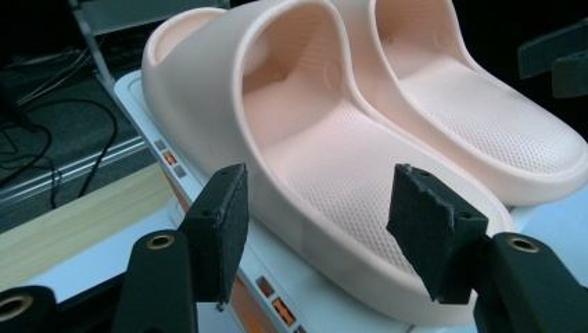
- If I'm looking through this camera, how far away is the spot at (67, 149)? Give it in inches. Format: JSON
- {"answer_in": 50.9}
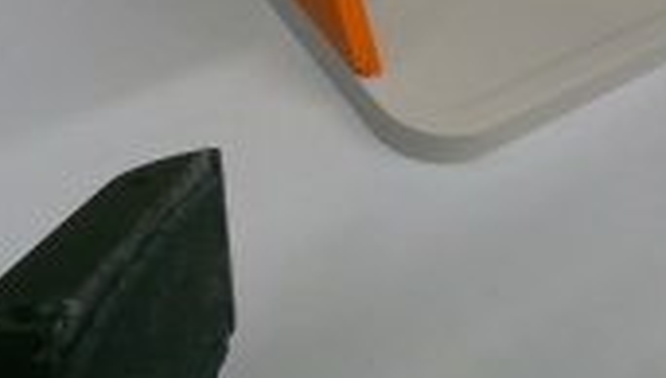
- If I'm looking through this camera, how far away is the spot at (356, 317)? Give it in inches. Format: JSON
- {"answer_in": 7.9}
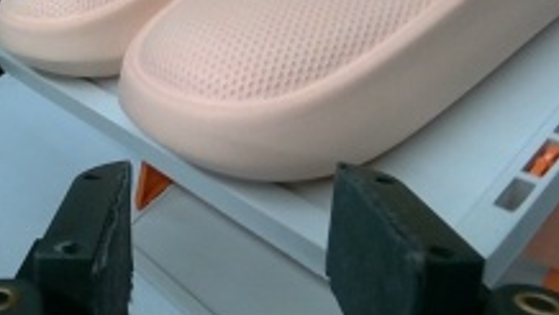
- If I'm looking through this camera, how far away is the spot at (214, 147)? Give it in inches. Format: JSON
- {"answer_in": 5.3}
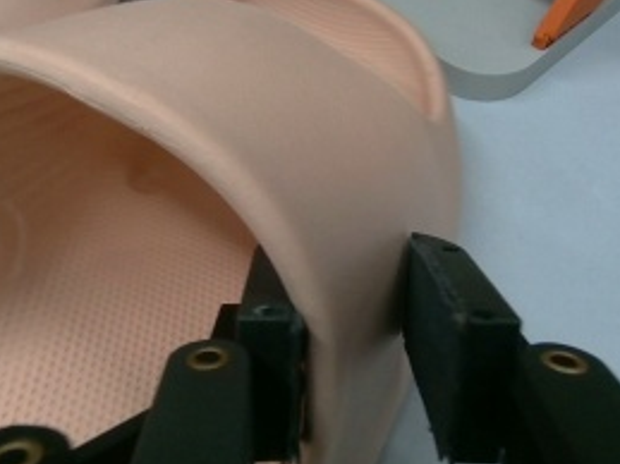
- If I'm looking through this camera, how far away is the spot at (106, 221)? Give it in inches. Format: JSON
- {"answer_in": 5.4}
